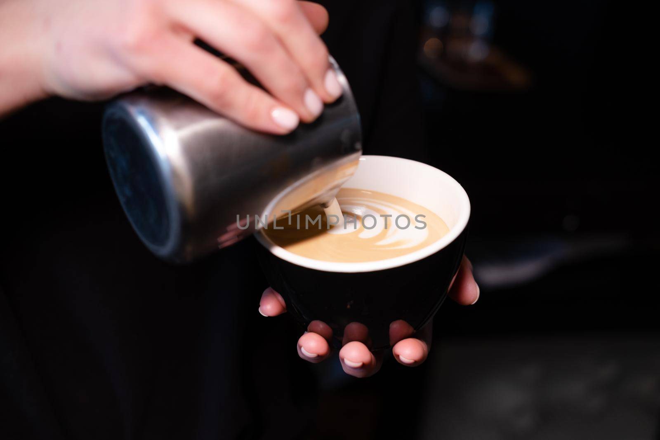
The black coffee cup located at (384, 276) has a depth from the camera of 33.0cm.
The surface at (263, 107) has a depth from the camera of 28.4cm.
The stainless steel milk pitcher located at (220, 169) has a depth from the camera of 28.5cm.
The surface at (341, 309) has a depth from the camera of 34.8cm.
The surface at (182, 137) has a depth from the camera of 27.8cm.
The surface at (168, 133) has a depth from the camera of 27.7cm.
